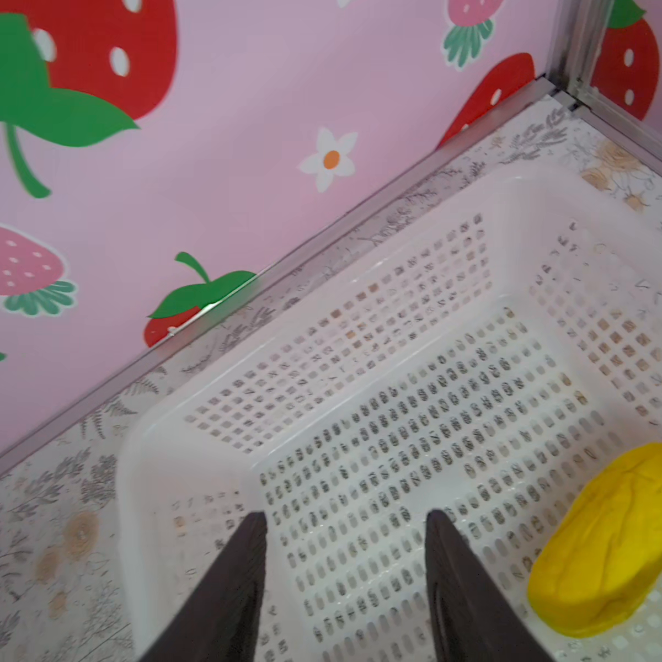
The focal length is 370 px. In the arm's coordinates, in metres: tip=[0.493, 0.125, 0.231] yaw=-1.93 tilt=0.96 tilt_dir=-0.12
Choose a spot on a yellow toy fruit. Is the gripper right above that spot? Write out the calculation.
Yellow toy fruit: at (612, 545)
Going straight down, the gripper lands at: (433, 519)
Gap right in the picture: about 0.103 m
Gap up in the picture: about -0.012 m
Picture right, in the arm's axes = (cos(yaw), sin(yaw)) = (cos(-1.93), sin(-1.93)) = (-0.352, -0.936)
Picture up, in the arm's axes = (-sin(yaw), cos(yaw)) = (0.936, -0.352)
Move = gap right * picture right + gap up * picture up = 0.103 * (-0.352, -0.936) + (-0.012) * (0.936, -0.352) = (-0.047, -0.092) m
New position = tip + move = (0.493, 0.125) + (-0.047, -0.092) = (0.446, 0.033) m
Length of the move = sqrt((-0.047)^2 + (-0.092)^2) = 0.103 m
Lined up (within 0.02 m)? 0.103 >= 0.02, so no
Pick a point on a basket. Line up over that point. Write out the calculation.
Basket: at (494, 354)
Going straight down, the gripper lands at: (433, 519)
Gap right in the picture: about 0.063 m
Gap up in the picture: about 0.114 m
Picture right, in the arm's axes = (cos(yaw), sin(yaw)) = (cos(-1.93), sin(-1.93)) = (-0.352, -0.936)
Picture up, in the arm's axes = (-sin(yaw), cos(yaw)) = (0.936, -0.352)
Move = gap right * picture right + gap up * picture up = 0.063 * (-0.352, -0.936) + 0.114 * (0.936, -0.352) = (0.085, -0.099) m
New position = tip + move = (0.493, 0.125) + (0.085, -0.099) = (0.578, 0.026) m
Length of the move = sqrt(0.085^2 + (-0.099)^2) = 0.130 m
Lined up before the move (within 0.02 m)? 0.130 >= 0.02, so no
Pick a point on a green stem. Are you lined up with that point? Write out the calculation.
Green stem: at (30, 182)
Going straight down, the gripper lands at: (433, 519)
Gap right in the picture: about -0.242 m
Gap up in the picture: about 0.207 m
Picture right, in the arm's axes = (cos(yaw), sin(yaw)) = (cos(-1.93), sin(-1.93)) = (-0.352, -0.936)
Picture up, in the arm's axes = (-sin(yaw), cos(yaw)) = (0.936, -0.352)
Move = gap right * picture right + gap up * picture up = -0.242 * (-0.352, -0.936) + 0.207 * (0.936, -0.352) = (0.279, 0.154) m
New position = tip + move = (0.493, 0.125) + (0.279, 0.154) = (0.772, 0.279) m
Length of the move = sqrt(0.279^2 + 0.154^2) = 0.319 m
Lined up (within 0.02 m)? 0.319 >= 0.02, so no
